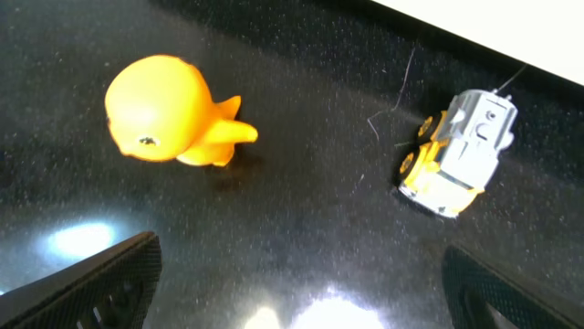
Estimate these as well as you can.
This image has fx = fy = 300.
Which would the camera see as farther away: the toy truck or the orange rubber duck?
toy truck
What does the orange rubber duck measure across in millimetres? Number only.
63
